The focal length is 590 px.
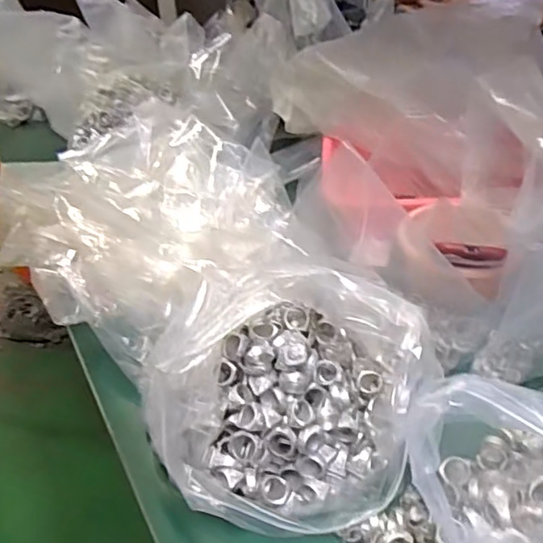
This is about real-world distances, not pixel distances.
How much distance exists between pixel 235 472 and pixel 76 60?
0.998 meters

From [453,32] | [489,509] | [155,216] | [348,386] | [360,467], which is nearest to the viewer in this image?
[489,509]

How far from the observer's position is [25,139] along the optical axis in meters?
1.149

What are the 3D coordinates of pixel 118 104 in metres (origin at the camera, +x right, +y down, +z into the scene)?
(-0.269, -0.291, 1.078)

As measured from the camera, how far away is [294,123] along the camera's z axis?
96.8cm

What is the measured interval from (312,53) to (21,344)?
1.196 m

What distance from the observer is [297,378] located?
534 millimetres

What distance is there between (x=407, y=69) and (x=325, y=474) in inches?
26.21

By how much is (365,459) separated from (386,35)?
0.688 m

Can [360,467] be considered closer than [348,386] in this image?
Yes

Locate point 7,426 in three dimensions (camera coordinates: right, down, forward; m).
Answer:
(-0.691, 0.407, 1.528)

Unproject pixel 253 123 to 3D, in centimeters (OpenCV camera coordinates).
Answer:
(-3.1, -26.6, 110.3)

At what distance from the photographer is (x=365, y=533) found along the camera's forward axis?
490 mm

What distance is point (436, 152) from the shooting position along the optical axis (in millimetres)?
815

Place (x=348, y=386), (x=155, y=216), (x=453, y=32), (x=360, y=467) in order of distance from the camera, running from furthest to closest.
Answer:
(x=453, y=32), (x=155, y=216), (x=348, y=386), (x=360, y=467)

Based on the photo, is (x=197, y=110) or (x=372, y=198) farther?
(x=197, y=110)

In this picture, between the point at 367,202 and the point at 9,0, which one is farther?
the point at 9,0

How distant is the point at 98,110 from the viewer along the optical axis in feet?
3.502

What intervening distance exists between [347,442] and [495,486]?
0.448 feet

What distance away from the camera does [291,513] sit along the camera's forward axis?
1.638ft

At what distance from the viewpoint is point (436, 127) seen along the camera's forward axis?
2.709 feet

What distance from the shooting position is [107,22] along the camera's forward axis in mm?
1122

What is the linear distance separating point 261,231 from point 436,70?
0.406m
